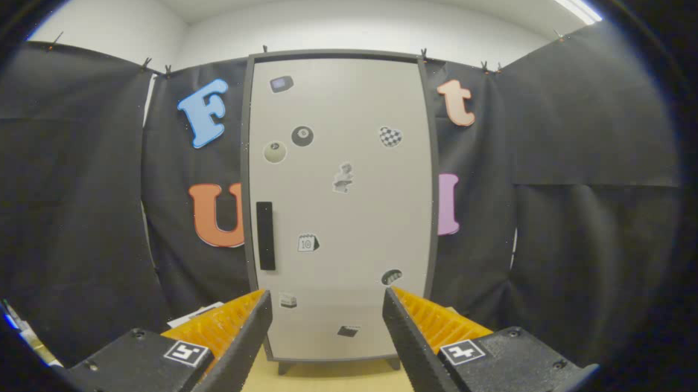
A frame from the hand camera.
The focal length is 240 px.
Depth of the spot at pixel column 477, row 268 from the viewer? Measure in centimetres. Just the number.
110.3
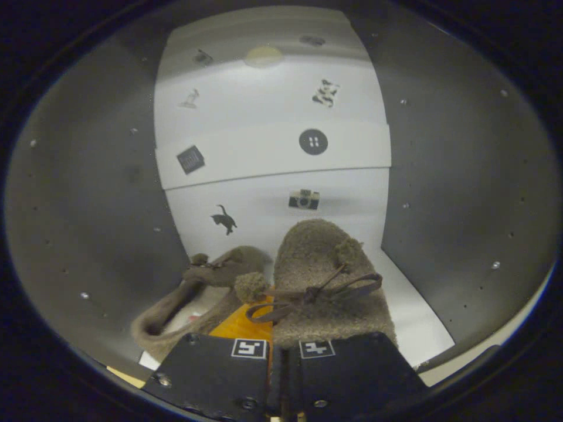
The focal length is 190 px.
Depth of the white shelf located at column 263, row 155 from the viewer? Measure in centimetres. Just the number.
23.8
